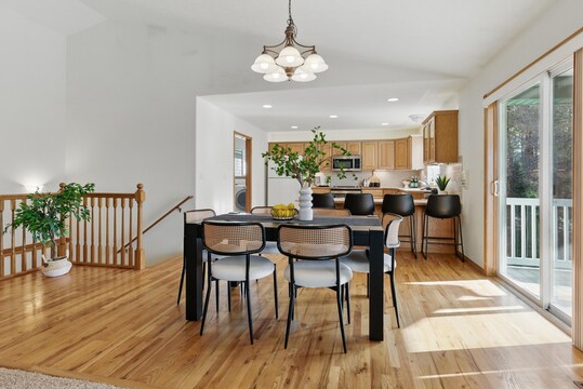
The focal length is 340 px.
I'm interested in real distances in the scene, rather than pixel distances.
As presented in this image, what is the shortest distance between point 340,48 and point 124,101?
3452 mm

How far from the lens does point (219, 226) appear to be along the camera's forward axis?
2272 mm

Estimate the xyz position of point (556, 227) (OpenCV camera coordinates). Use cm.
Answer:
(208, 26, 269)

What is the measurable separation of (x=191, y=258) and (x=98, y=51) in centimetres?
451

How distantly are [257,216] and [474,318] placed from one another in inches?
75.9

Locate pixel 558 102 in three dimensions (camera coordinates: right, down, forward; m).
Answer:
(2.07, -0.72, 2.62)

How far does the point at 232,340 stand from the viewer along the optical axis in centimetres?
231

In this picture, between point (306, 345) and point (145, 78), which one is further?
point (145, 78)

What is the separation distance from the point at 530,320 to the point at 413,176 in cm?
576

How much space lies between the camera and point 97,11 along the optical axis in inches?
192

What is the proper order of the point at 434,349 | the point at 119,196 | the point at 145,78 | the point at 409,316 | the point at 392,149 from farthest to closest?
the point at 392,149
the point at 145,78
the point at 119,196
the point at 409,316
the point at 434,349

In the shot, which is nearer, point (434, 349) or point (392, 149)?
point (434, 349)

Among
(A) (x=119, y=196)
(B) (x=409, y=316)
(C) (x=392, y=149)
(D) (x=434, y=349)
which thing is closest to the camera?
(D) (x=434, y=349)

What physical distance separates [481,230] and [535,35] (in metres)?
2.14

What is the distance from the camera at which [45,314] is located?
273 cm

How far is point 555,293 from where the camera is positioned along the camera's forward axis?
2773 mm

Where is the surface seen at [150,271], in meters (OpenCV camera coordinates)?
(-1.68, 0.92, 4.06)

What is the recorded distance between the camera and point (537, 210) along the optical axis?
11.3ft

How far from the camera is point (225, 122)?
6049 millimetres

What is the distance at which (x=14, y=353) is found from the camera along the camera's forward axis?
2111 millimetres

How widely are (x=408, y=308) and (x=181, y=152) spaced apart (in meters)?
3.81

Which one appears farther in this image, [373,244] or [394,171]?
[394,171]

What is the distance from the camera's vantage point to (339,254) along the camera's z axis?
2.17 meters
